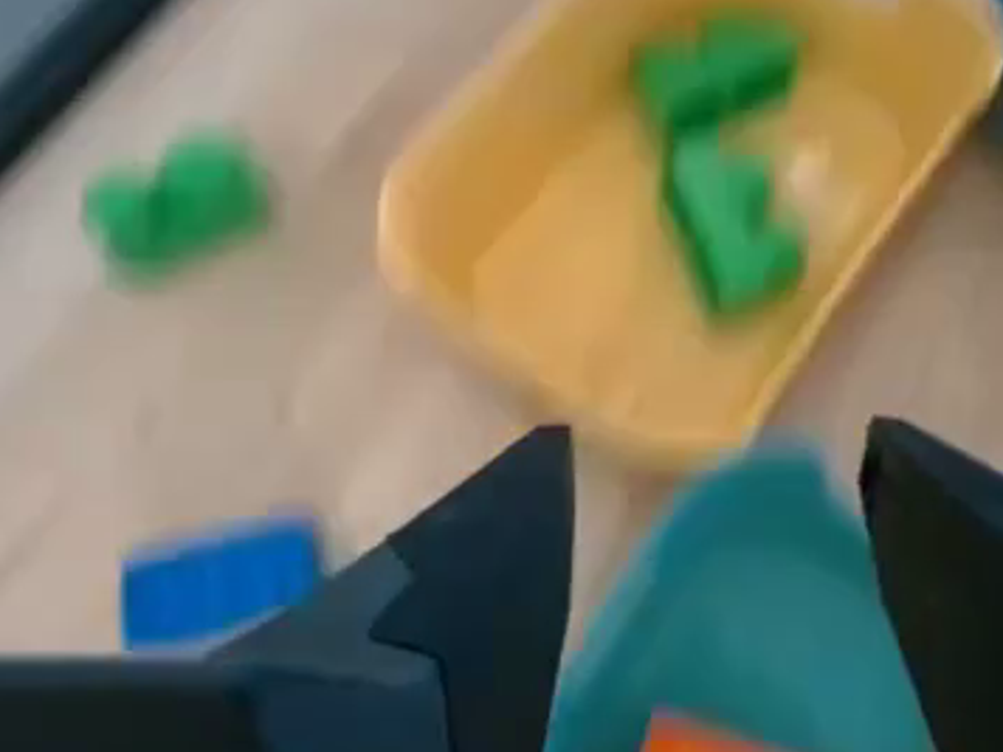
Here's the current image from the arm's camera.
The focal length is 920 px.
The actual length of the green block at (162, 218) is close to 0.067 m.
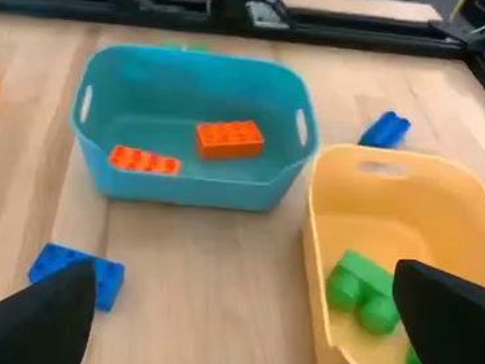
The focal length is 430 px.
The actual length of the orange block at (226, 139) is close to 0.065 m.
